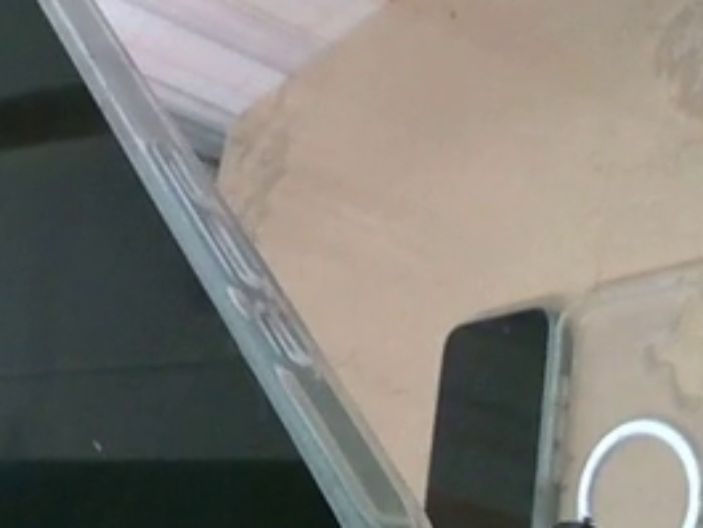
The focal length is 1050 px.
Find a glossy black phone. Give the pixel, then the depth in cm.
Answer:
(88, 439), 12.9 cm

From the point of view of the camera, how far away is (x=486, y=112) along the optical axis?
0.554 metres

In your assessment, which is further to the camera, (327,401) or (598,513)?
(598,513)

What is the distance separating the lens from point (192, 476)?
0.382ft

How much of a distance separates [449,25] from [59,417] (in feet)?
1.704

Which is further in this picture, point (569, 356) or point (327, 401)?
point (569, 356)

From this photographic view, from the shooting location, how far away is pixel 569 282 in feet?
1.517

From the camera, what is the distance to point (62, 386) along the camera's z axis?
0.134m

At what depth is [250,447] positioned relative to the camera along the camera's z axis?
0.112 meters

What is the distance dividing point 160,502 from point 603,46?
16.44 inches

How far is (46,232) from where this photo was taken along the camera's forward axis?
142mm

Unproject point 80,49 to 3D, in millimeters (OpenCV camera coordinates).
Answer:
(-38, -30, 142)

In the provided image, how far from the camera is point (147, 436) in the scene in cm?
12.2

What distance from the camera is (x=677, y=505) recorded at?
0.379 metres

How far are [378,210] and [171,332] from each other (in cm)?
49.7

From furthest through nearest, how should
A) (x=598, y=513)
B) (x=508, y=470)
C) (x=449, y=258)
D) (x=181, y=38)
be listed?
(x=181, y=38), (x=449, y=258), (x=508, y=470), (x=598, y=513)

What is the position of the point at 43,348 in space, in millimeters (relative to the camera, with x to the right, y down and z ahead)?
(-42, 12, 138)
